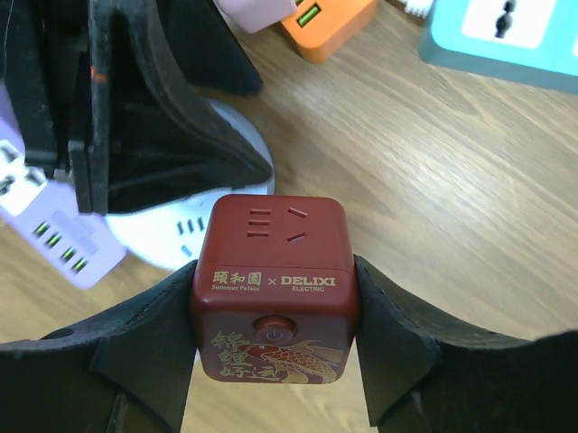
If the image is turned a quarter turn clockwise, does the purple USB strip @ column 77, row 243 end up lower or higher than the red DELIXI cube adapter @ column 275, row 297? higher
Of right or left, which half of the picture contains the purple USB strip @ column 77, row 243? left
